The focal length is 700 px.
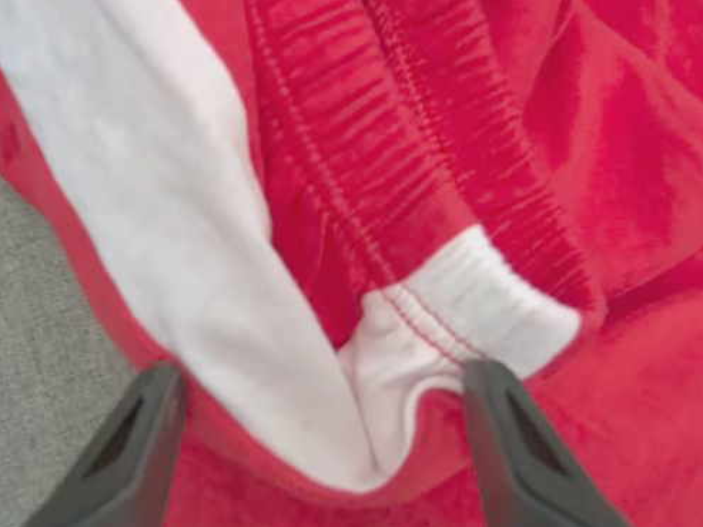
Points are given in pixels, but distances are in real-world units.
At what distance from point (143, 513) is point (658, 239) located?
4.41 inches

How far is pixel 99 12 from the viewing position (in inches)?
4.10

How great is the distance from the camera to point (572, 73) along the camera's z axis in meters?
0.145

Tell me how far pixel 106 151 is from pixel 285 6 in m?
0.035

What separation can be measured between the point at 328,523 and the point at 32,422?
0.075 metres

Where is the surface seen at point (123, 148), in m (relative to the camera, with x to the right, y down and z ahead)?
(-0.035, -0.017, 0.107)

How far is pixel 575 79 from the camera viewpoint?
14.5 centimetres

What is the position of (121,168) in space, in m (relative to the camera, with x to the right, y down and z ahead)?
(-0.035, -0.014, 0.107)

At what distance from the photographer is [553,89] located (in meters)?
0.146

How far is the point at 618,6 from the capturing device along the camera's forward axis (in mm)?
169

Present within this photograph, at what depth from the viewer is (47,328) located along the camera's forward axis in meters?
0.164

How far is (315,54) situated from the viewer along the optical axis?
111 mm

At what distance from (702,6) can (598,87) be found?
0.171 ft

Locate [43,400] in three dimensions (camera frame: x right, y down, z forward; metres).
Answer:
(-0.073, 0.033, 0.160)

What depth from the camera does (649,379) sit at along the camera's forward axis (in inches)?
5.68

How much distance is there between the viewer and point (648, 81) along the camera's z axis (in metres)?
0.148

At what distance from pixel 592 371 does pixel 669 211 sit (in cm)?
3.5

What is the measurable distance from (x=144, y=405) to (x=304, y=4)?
6.5cm
